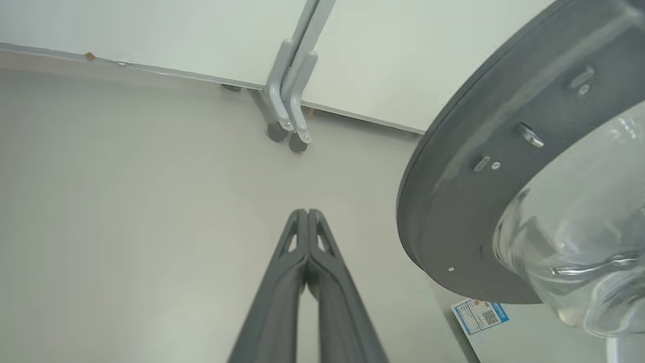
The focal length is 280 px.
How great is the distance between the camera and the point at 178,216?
55.3cm

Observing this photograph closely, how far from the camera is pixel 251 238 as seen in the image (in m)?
0.598

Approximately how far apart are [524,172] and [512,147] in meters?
0.034

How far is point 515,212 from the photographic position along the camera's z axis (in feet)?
0.870

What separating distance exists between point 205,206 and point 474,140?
0.538 m

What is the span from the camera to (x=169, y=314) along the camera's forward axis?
1.416 ft

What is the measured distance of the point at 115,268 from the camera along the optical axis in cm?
43.5

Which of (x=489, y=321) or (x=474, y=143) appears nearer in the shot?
(x=474, y=143)

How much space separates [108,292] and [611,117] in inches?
24.27

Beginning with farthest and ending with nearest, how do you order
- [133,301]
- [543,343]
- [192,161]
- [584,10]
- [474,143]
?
[192,161] > [543,343] > [133,301] > [474,143] > [584,10]

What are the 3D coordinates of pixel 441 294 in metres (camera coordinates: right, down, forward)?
(0.296, 0.283, 0.718)

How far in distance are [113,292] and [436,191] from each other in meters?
0.486

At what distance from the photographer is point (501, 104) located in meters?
0.198

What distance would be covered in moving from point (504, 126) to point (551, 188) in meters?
0.093

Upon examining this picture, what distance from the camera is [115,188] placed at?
0.527 m

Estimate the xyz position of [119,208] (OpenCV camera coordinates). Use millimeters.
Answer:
(-390, 53, 504)

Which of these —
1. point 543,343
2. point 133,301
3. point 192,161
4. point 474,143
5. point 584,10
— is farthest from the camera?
point 192,161

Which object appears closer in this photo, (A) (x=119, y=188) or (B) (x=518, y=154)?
(B) (x=518, y=154)

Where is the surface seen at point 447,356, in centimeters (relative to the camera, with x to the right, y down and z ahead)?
(27.3, 38.6, 62.6)

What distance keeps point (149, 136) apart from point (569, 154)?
0.758 m

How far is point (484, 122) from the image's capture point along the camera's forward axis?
0.206m

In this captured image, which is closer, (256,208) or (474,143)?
(474,143)

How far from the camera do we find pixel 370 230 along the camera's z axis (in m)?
0.783
